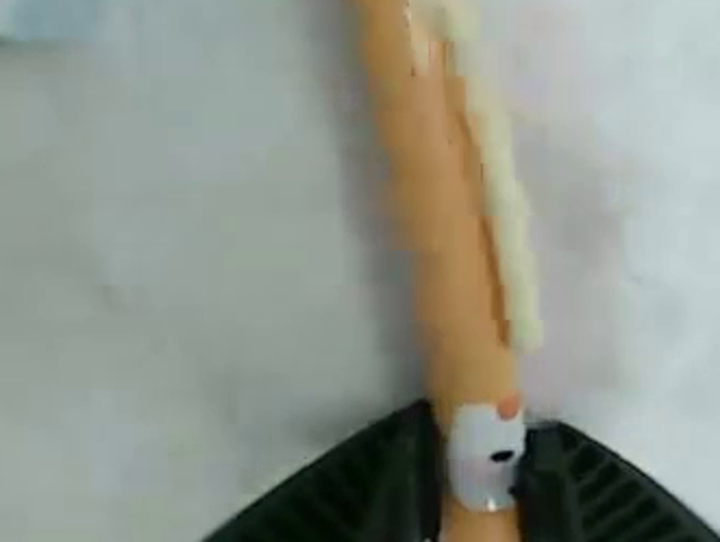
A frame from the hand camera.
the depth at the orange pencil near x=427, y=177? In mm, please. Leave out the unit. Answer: 119
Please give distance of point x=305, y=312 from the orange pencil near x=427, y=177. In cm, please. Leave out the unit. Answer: 2.5
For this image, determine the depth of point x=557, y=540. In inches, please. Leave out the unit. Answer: 4.4
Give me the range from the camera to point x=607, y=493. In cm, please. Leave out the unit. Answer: 10.7
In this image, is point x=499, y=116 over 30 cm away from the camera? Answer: No.
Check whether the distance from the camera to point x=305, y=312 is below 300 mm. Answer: Yes.
